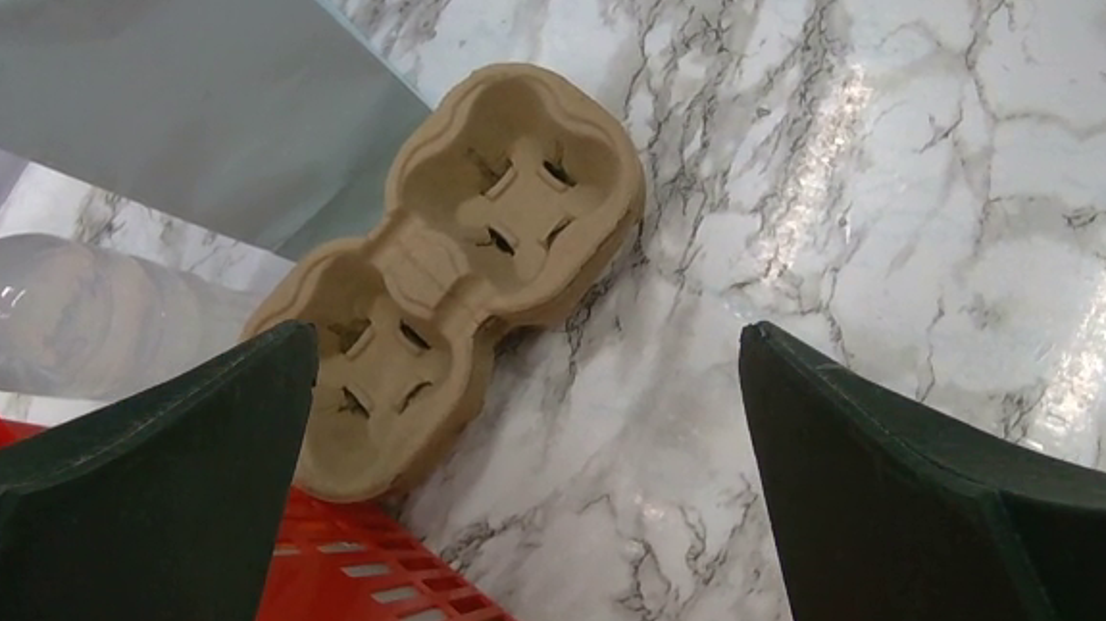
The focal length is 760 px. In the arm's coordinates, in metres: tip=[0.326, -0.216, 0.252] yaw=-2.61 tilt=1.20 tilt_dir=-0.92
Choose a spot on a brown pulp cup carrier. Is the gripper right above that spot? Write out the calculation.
Brown pulp cup carrier: at (516, 191)
Going straight down, the gripper lands at: (681, 427)
Offset right in the image ≈ -0.072 m
Offset up in the image ≈ 0.116 m
Image right, in the arm's axes = (cos(yaw), sin(yaw)) = (cos(-2.61), sin(-2.61)) = (-0.862, -0.507)
Image up, in the arm's axes = (-sin(yaw), cos(yaw)) = (0.507, -0.862)
Move = offset right × image right + offset up × image up = -0.072 × (-0.862, -0.507) + 0.116 × (0.507, -0.862) = (0.121, -0.063) m
New position = tip + move = (0.326, -0.216) + (0.121, -0.063) = (0.447, -0.279) m
Length of the move = √(0.121² + (-0.063)²) = 0.136 m
Lined up (within 0.02 m)? 0.136 ≥ 0.02, so no
